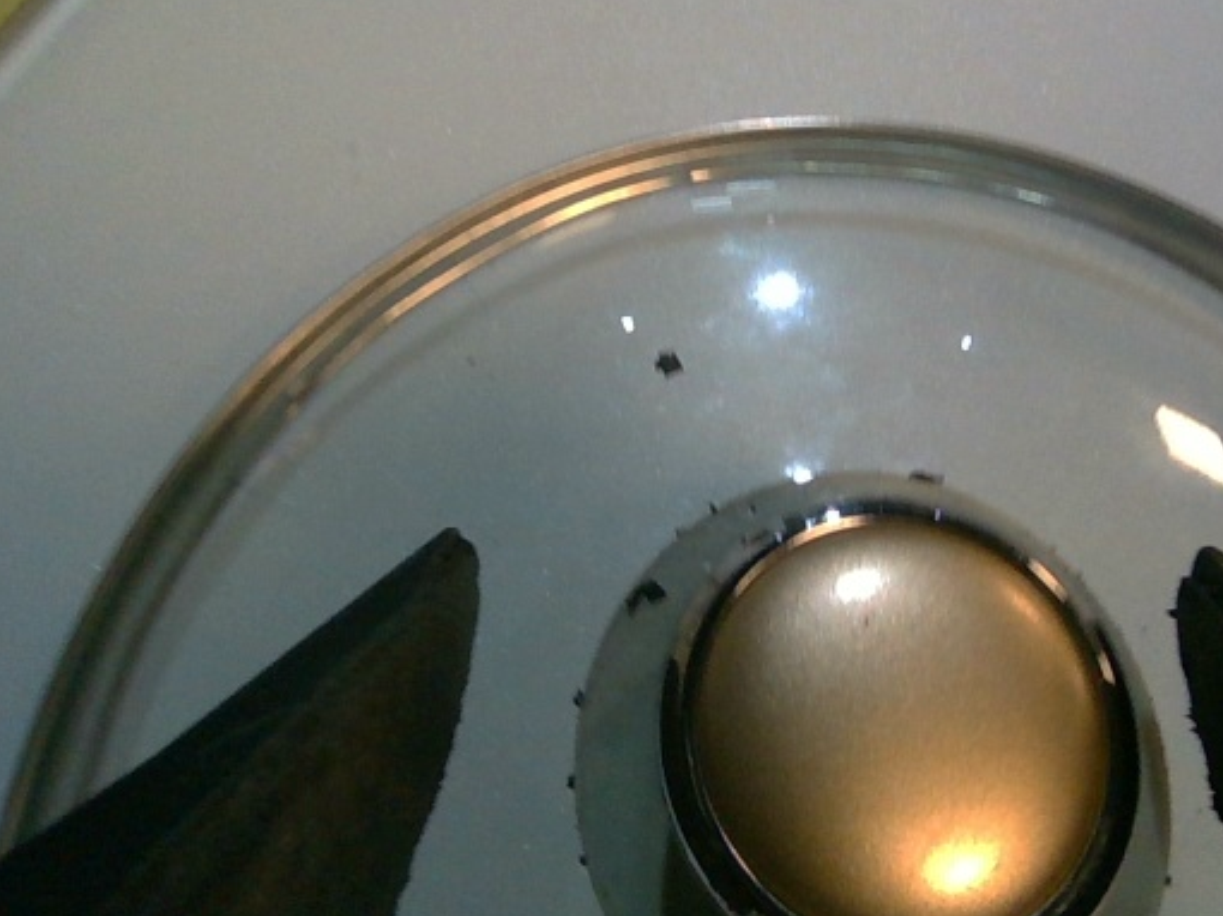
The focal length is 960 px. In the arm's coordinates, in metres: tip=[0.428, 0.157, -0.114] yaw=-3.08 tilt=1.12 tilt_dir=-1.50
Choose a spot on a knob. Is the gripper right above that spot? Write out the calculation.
Knob: at (905, 727)
Spot straight below the gripper: (820, 570)
Offset right in the image: about 0.006 m
Offset up in the image: about -0.018 m
Image right, in the arm's axes = (cos(yaw), sin(yaw)) = (cos(-3.08), sin(-3.08)) = (-0.998, -0.062)
Image up, in the arm's axes = (-sin(yaw), cos(yaw)) = (0.062, -0.998)
Move = offset right * image right + offset up * image up = 0.006 * (-0.998, -0.062) + (-0.018) * (0.062, -0.998) = (-0.007, 0.018) m
Goal = tip + move = (0.428, 0.157) + (-0.007, 0.018) = (0.421, 0.175) m
Distance to move = sqrt((-0.007)^2 + 0.018^2) = 0.019 m
Lined up (within 0.02 m)? 0.019 < 0.02, so yes
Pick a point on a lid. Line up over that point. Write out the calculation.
Lid: at (454, 404)
Spot straight below the gripper: (820, 570)
Offset right in the image: about -0.061 m
Offset up in the image: about 0.052 m
Image right, in the arm's axes = (cos(yaw), sin(yaw)) = (cos(-3.08), sin(-3.08)) = (-0.998, -0.062)
Image up, in the arm's axes = (-sin(yaw), cos(yaw)) = (0.062, -0.998)
Move = offset right * image right + offset up * image up = -0.061 * (-0.998, -0.062) + 0.052 * (0.062, -0.998) = (0.064, -0.048) m
Goal = tip + move = (0.428, 0.157) + (0.064, -0.048) = (0.492, 0.109) m
Distance to move = sqrt(0.064^2 + (-0.048)^2) = 0.080 m
Lined up already (within 0.02 m)? 0.080 >= 0.02, so no
